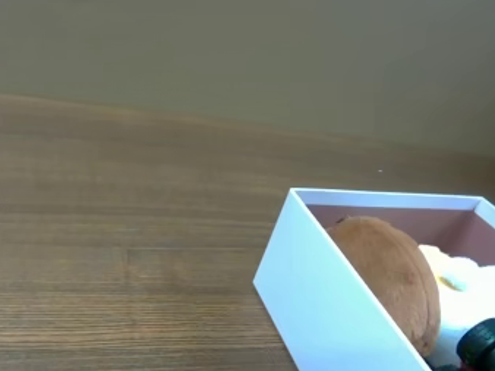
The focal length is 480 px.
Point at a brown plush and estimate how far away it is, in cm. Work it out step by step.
Location: (380, 250)
Endpoints: (356, 217), (439, 327)
Size in the image = sqrt((439 - 356)**2 + (327 - 217)**2) = 138 px
True size ~ 8.8 cm
Distance from the camera = focal length * true size / size in the image = 480 * 8.8 / 138 = 30.6 cm
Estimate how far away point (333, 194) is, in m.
0.349
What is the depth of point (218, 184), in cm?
49.8
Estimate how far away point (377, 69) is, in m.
0.627
